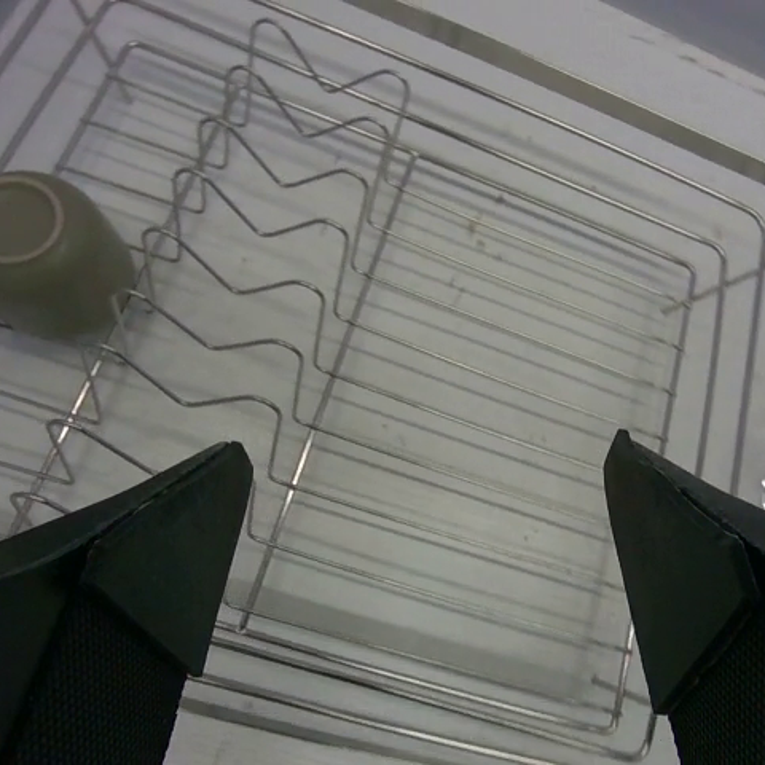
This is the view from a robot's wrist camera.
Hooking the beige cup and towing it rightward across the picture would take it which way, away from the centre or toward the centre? toward the centre
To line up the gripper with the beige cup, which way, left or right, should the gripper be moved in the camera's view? left
